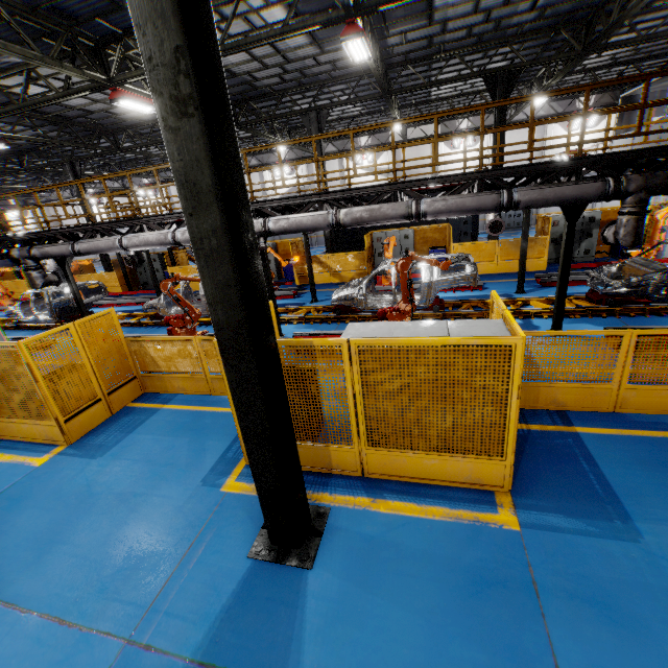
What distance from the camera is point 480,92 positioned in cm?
1998

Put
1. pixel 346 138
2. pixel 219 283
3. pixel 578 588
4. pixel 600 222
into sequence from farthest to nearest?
pixel 346 138 → pixel 600 222 → pixel 578 588 → pixel 219 283

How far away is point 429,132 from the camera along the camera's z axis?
27844 millimetres

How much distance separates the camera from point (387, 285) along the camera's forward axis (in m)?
14.0

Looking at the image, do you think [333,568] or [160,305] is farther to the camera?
[160,305]

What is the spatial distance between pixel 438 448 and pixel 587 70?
24.7m

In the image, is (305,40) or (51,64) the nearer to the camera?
(51,64)

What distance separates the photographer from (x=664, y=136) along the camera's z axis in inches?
534

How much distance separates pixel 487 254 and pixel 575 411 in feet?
36.4

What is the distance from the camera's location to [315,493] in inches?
191

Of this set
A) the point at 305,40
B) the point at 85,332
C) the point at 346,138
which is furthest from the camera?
the point at 346,138

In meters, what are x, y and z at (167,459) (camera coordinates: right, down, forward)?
(-2.96, 2.24, 5.94)

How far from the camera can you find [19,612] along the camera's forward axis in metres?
3.79

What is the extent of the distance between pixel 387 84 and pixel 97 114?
1384 centimetres

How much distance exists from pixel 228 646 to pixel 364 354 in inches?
132

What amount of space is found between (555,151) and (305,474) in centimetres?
3210

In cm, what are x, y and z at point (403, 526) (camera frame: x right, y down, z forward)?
(88, 243, 421)

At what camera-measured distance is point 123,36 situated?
9594 mm

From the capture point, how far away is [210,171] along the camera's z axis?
2568 mm

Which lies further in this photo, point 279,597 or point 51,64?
point 51,64

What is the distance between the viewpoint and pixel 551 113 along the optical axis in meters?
25.4

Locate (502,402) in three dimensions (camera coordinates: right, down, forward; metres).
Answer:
(2.05, 0.83, 4.06)

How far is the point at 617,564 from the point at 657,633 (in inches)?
24.0
